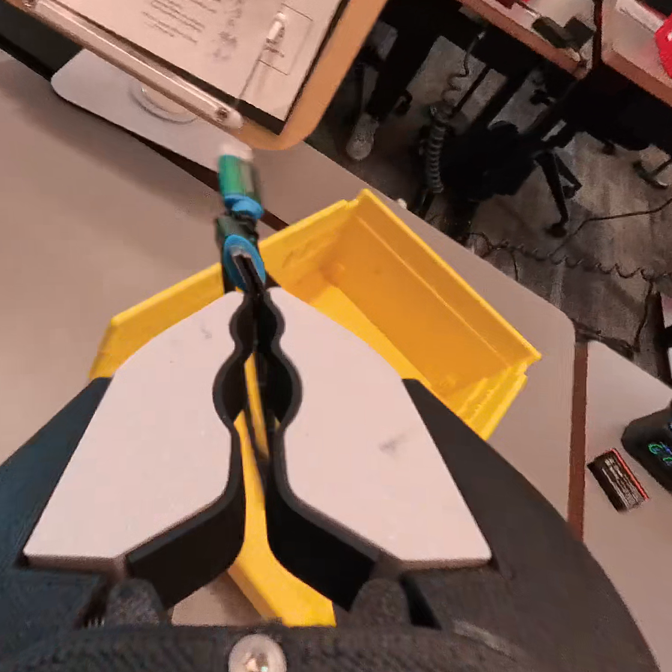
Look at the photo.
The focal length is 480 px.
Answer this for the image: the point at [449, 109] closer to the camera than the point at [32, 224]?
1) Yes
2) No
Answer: 2
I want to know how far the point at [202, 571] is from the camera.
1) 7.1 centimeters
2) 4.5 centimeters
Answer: 1
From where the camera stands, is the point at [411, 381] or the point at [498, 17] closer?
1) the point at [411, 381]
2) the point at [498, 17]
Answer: 1
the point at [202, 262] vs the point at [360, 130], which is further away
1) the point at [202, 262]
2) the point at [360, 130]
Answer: 2
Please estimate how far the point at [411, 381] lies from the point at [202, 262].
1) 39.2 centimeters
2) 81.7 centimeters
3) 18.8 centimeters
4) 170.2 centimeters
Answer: 1
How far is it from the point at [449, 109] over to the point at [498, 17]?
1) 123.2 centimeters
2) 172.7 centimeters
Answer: 1
